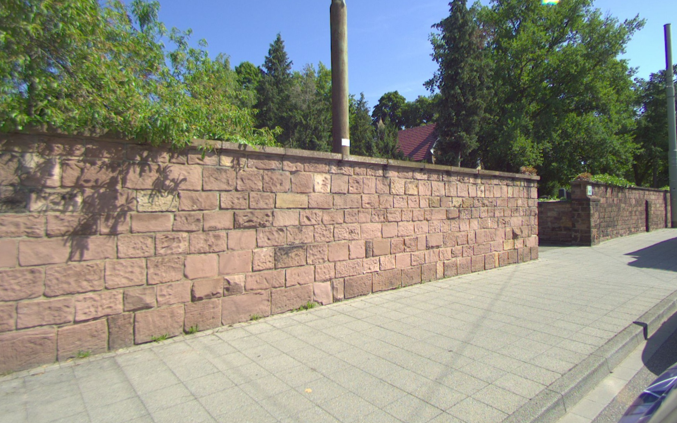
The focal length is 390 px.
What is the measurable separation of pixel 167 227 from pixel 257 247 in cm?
101

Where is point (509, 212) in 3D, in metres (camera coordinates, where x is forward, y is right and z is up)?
(8.36, 3.71, -0.03)

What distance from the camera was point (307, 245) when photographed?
16.4ft

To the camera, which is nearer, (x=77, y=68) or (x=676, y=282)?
(x=77, y=68)

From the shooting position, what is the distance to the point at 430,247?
257 inches

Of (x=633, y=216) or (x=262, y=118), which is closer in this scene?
(x=633, y=216)

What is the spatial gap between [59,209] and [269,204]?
6.62 ft

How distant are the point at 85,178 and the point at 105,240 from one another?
56cm

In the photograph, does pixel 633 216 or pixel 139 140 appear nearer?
pixel 139 140

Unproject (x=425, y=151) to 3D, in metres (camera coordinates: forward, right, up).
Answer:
(47.18, 10.72, 7.07)

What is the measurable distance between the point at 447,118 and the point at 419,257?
1307 centimetres

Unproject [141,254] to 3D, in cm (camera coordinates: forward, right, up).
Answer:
(374, -188, -40)

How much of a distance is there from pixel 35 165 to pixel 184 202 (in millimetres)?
1226

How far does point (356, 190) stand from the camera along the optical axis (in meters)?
5.51

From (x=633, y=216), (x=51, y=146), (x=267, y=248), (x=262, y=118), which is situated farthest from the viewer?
(x=262, y=118)

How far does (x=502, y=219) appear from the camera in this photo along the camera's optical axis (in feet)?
26.7

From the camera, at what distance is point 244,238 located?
14.5ft

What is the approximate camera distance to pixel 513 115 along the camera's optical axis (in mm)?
27370

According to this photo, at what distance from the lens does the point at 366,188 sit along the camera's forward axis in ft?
18.5

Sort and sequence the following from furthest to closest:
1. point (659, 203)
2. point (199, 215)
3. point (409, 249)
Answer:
point (659, 203) → point (409, 249) → point (199, 215)

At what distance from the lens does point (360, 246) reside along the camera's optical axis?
218 inches

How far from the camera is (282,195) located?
4723mm

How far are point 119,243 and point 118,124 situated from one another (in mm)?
1042
